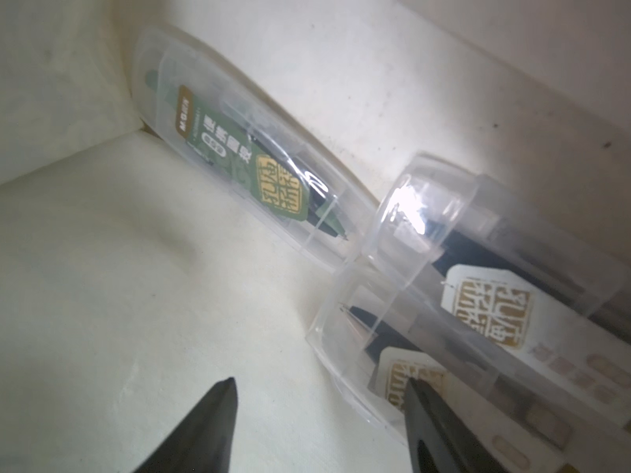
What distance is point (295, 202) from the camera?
0.14m

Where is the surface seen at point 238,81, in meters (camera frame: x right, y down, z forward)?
(-0.040, -0.075, 0.139)

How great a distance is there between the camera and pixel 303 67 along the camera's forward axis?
124 mm

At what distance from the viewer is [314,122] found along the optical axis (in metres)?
0.13

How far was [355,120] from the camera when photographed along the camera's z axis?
0.395 feet

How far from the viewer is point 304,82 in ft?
0.41

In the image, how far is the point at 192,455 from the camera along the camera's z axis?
0.06 metres

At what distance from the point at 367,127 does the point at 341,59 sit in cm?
2.9

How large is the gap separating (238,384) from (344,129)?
150mm

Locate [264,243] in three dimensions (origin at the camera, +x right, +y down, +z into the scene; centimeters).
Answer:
(-3.1, 0.4, 16.0)

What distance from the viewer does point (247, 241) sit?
161 millimetres

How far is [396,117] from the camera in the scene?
4.44 inches

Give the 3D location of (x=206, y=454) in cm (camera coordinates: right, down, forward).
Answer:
(-3.0, 5.6, 7.2)

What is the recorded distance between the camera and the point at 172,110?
0.511ft

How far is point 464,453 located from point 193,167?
6.72 inches
